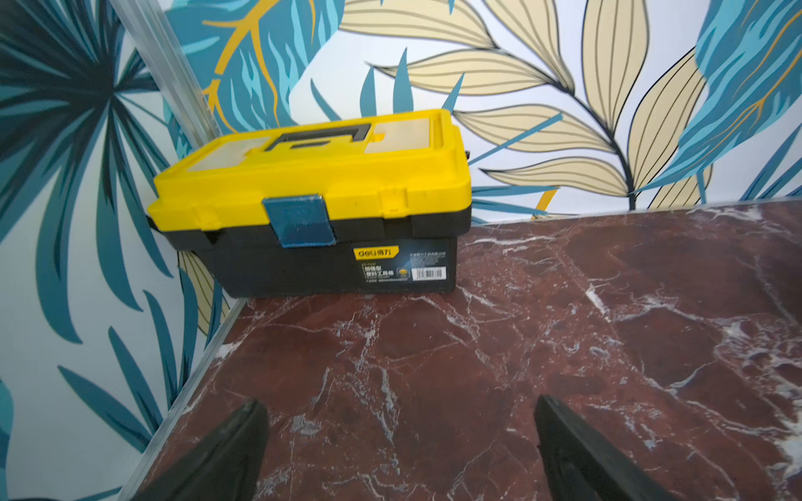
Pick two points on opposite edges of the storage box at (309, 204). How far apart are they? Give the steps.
Physical span: about 34.5 cm
Edge pixels: (149, 208), (470, 200)
Span in pixels = sqrt((470 - 149)^2 + (208 - 200)^2) = 321 px
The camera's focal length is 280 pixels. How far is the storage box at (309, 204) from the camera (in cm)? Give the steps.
Distance from the camera = focal length * physical span / span in pixels = 280 * 34.5 / 321 = 30.1 cm
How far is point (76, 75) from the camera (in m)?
0.28
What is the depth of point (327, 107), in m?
0.41
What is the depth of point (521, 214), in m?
0.49
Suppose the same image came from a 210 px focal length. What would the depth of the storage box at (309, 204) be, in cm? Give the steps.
Distance from the camera = focal length * physical span / span in pixels = 210 * 34.5 / 321 = 22.6 cm
